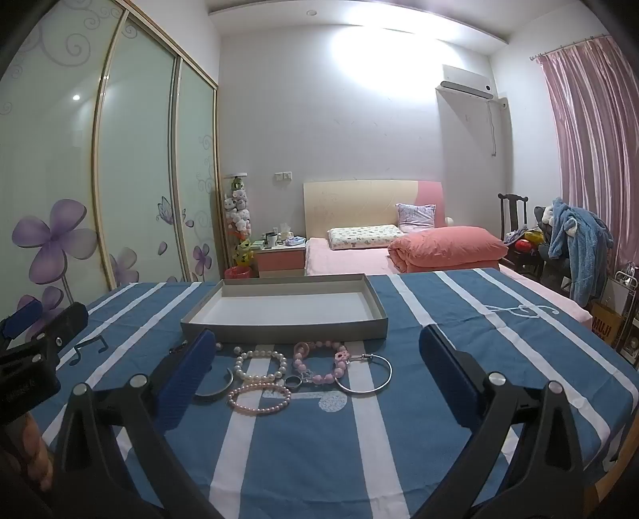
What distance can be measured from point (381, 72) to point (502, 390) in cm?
292.3

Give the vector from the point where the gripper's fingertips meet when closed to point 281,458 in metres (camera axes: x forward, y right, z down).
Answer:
(0.035, -0.034, 0.139)

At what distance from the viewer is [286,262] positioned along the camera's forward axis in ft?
7.11

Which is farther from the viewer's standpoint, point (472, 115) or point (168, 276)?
point (472, 115)

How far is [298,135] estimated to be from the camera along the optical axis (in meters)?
2.21

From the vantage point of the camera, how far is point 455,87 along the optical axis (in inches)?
76.23

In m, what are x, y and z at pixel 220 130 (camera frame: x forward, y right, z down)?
(2.156, -1.017, -1.350)

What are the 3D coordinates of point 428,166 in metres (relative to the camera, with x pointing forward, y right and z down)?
(2.297, 1.177, -1.004)

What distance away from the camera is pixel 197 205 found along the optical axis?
1855mm

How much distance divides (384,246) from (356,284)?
1536 mm

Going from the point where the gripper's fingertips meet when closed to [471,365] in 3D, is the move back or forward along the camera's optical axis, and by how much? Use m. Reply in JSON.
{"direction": "back", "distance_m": 0.059}

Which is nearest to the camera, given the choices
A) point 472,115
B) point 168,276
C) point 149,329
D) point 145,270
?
point 149,329

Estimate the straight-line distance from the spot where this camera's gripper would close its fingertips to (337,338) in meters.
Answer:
0.22

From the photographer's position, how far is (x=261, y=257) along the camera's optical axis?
2.17 m

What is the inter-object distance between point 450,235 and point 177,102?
82.01 inches

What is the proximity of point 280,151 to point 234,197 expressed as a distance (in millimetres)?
644

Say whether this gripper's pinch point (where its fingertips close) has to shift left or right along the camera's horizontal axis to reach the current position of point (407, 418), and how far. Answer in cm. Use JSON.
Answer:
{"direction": "right", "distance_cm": 8.8}

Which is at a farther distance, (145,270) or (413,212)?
(413,212)

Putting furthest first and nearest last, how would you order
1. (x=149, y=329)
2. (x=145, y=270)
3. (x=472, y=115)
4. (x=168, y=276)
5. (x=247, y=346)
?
(x=472, y=115) → (x=168, y=276) → (x=145, y=270) → (x=149, y=329) → (x=247, y=346)

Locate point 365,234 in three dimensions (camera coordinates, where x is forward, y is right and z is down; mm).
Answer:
(2059, 402, -216)

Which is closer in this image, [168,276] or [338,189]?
[168,276]

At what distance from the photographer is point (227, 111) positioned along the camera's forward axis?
2106 mm

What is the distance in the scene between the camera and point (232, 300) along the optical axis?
0.50 m

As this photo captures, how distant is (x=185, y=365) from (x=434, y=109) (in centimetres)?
298.4

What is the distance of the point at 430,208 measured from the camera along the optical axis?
226.5cm

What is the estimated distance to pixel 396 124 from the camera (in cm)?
218.5

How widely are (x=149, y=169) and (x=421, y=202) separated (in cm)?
238.1
